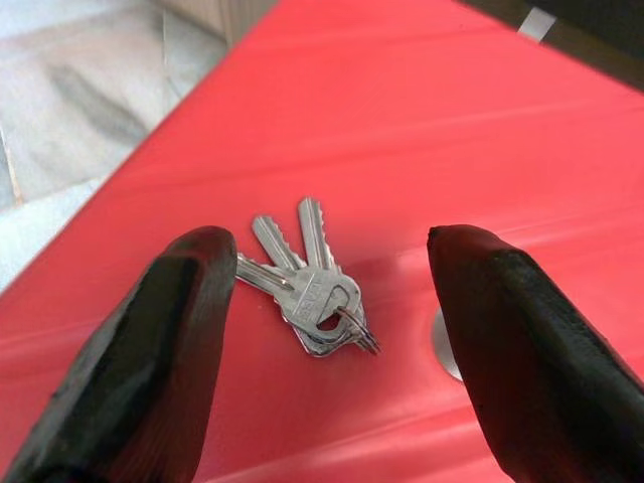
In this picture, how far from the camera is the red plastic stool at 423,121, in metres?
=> It's 0.15 m away.
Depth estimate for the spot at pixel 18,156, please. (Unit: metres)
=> Roughly 0.62 m.
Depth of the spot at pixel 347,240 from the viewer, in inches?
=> About 5 in.
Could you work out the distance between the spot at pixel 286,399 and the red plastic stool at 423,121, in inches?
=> Roughly 4 in in a straight line.
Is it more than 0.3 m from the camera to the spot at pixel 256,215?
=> No.
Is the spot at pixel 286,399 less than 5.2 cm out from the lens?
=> No.
